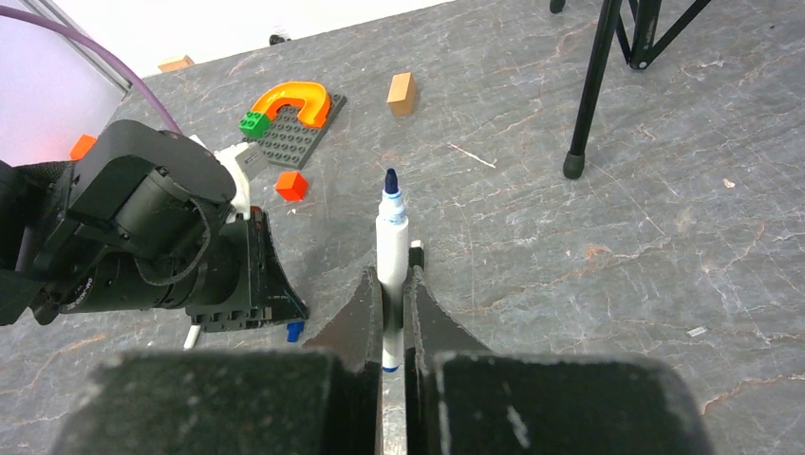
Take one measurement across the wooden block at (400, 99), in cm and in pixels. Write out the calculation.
Physical span ~ 5.6 cm
Endpoints: (397, 116), (407, 72)
Apparent span = sqrt((407 - 397)**2 + (116 - 72)**2) = 45 px
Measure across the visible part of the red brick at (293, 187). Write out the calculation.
Physical span ~ 4.0 cm
Endpoints: (280, 174), (303, 197)
Apparent span = sqrt((303 - 280)**2 + (197 - 174)**2) = 33 px
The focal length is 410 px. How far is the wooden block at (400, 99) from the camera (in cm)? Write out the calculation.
Distance from the camera = focal length * physical span / apparent span = 410 * 5.6 / 45 = 51.0 cm
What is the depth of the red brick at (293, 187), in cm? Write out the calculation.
Distance from the camera = focal length * physical span / apparent span = 410 * 4.0 / 33 = 49.7 cm
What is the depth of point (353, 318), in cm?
9.6
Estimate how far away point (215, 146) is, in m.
0.627
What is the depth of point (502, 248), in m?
0.380
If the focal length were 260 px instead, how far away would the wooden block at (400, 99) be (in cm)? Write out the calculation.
Distance from the camera = focal length * physical span / apparent span = 260 * 5.6 / 45 = 32.4 cm
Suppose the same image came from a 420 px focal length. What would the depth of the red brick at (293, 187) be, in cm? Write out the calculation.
Distance from the camera = focal length * physical span / apparent span = 420 * 4.0 / 33 = 50.9 cm
